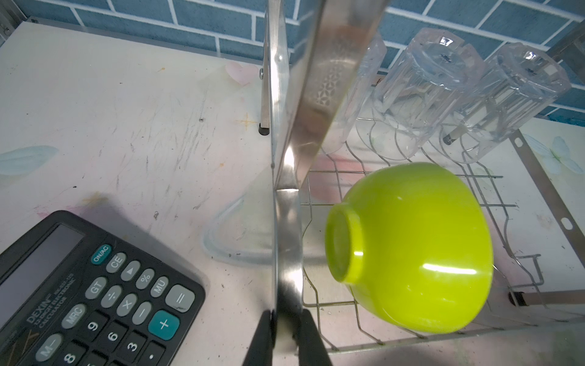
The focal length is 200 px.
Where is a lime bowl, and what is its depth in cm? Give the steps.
Location: (411, 247)
Opposite edges: (361, 304), (471, 194)
Size in pixels = √((471 - 361)² + (304 - 194)²) = 156 px
Physical size ≈ 7.4 cm
Depth = focal length · physical size / size in pixels = 200 · 7.4 / 156 = 9.5 cm
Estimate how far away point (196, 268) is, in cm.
21.3
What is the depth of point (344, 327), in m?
0.214
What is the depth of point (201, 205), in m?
0.238
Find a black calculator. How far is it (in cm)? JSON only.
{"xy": [79, 294], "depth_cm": 16.9}
